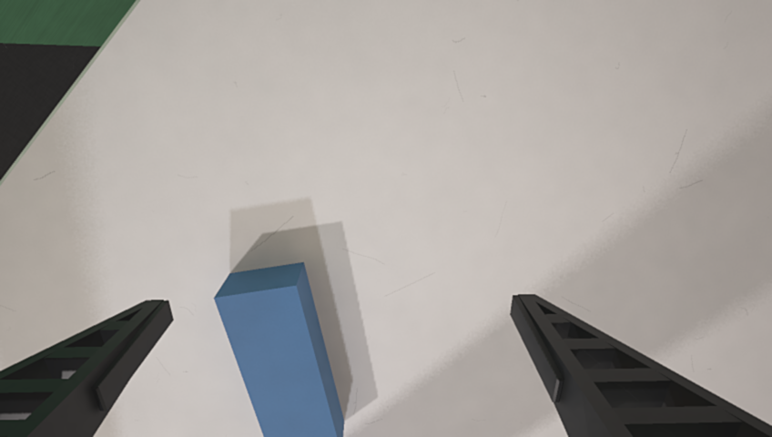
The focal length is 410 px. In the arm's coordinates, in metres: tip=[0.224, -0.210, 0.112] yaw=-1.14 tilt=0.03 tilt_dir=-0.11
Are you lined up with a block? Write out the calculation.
Block: pixel (280, 351)
Where the gripper would land: (355, 195)
Gap right in the image ≈ -0.036 m
Gap up in the image ≈ -0.069 m
Image right, in the arm's axes = (cos(yaw), sin(yaw)) = (cos(-1.14), sin(-1.14)) = (0.418, -0.909)
Image up, in the arm's axes = (-sin(yaw), cos(yaw)) = (0.909, 0.418)
Move = gap right × image right + gap up × image up = -0.036 × (0.418, -0.909) + (-0.069) × (0.909, 0.418) = (-0.078, 0.004) m
New position = tip + move = (0.224, -0.210) + (-0.078, 0.004) = (0.146, -0.206) m
Distance to move = √((-0.078)² + 0.004²) = 0.078 m
Lined up (within 0.02 m)? 0.078 ≥ 0.02, so no
